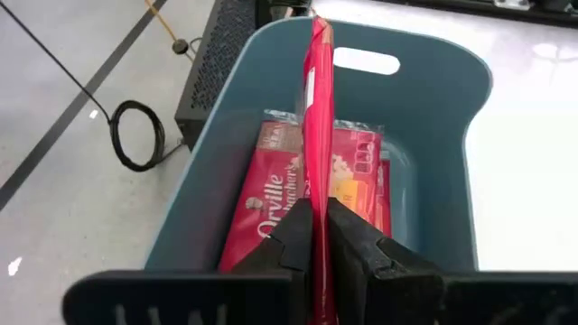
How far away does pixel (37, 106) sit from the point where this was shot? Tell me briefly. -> Around 54.6 in.
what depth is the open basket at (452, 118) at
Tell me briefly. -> 9.7 in or so.
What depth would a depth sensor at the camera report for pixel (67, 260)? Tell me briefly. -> About 39.9 in from the camera.
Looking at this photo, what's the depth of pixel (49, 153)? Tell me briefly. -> Pixel (49, 153) sits about 48.7 in away.
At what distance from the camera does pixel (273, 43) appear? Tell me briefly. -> Roughly 8.9 in.
